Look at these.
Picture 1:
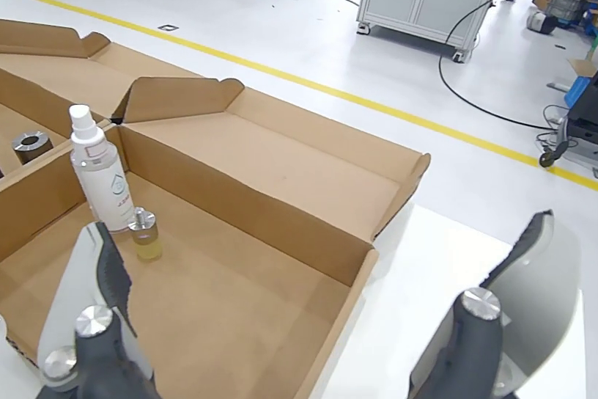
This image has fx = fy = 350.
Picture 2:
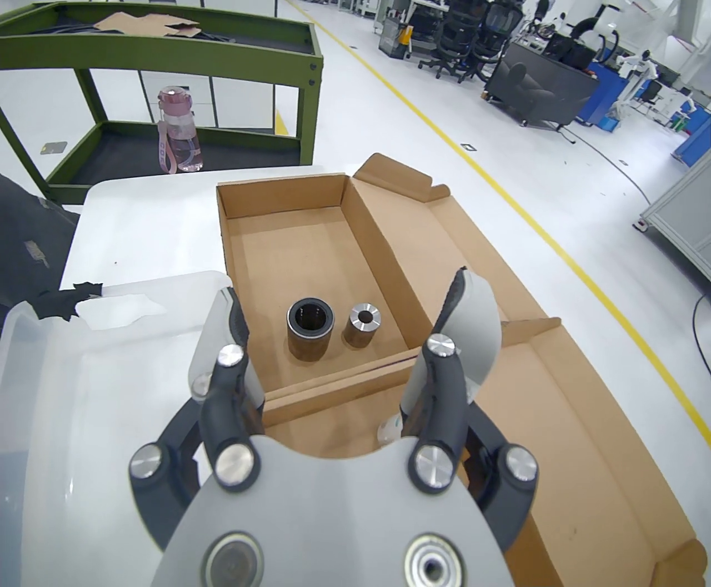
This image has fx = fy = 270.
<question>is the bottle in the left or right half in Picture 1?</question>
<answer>left</answer>
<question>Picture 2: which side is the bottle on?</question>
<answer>left</answer>
